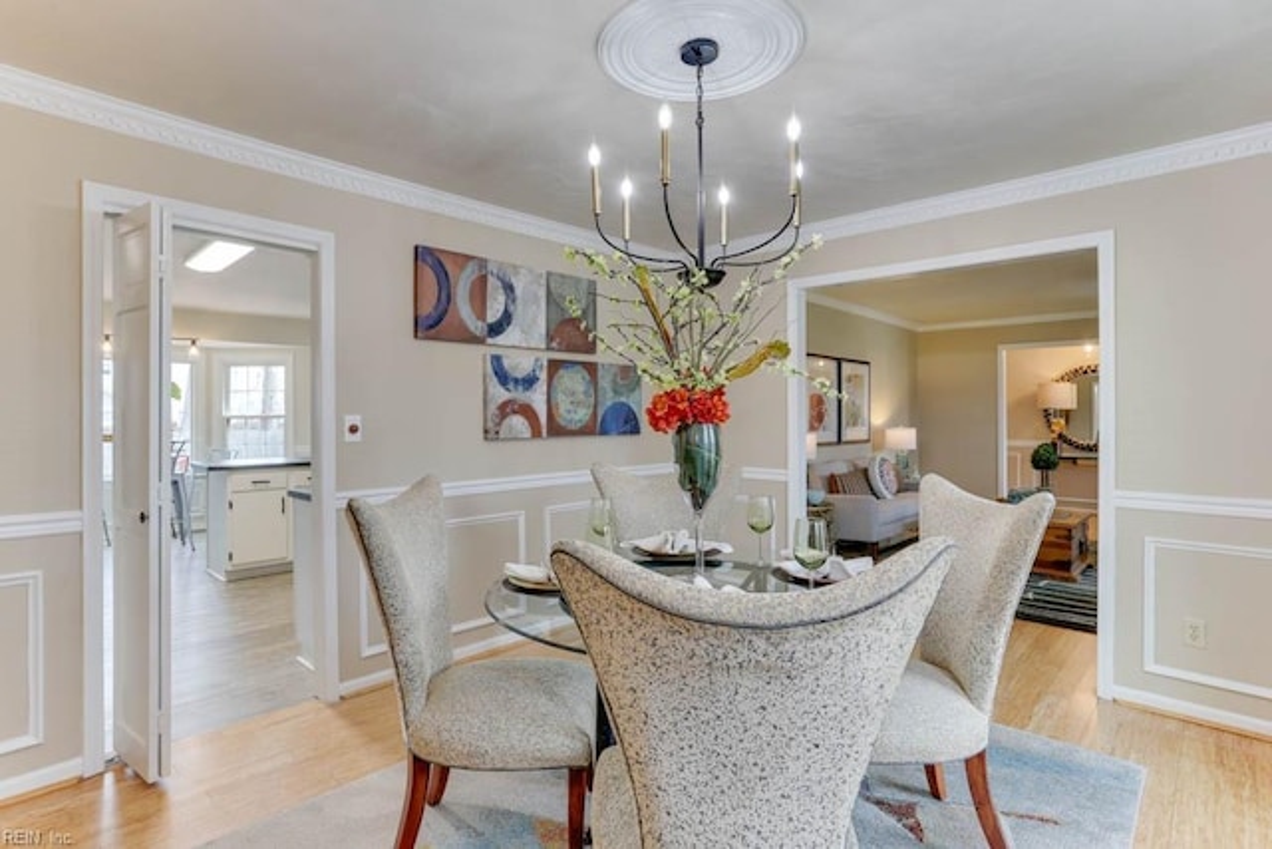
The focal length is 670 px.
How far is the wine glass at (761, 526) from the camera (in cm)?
225.3
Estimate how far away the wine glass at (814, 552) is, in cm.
197.8
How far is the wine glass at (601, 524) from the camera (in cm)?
228.5
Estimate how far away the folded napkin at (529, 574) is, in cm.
211.7
